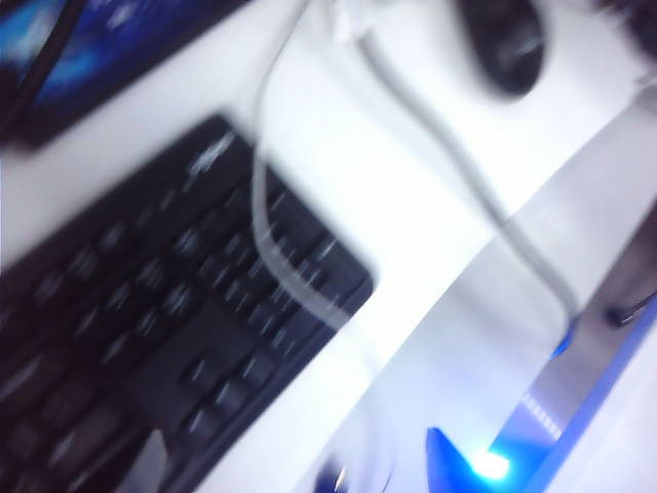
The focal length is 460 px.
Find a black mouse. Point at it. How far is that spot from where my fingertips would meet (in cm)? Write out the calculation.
Where the fingertips would meet: at (291, 434), depth ≈ 9.5 cm
Black mouse: at (505, 30), depth ≈ 34.0 cm
Ahead = object depth - fingertip depth = 34.0 - 9.5 = 24.5 cm
Right of the fingertips ≈ 13.1 cm
Down from the fingertips ≈ -19.5 cm
Straight-line distance = √(ahead² + right² + down²) = √(24.5² + 13.1² + (-19.5)²) = 33.9 cm
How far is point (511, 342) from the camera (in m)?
0.400
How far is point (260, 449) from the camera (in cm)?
27.5
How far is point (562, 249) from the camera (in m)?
0.419
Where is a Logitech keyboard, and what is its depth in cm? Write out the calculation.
Position in the image: (151, 334)
Opposite edges: (59, 232), (225, 450)
Apparent size = √((225 - 59)² + (450 - 232)²) = 274 px
Physical size ≈ 14.3 cm
Distance = focal length × physical size / apparent size = 460 × 14.3 / 274 = 24.0 cm
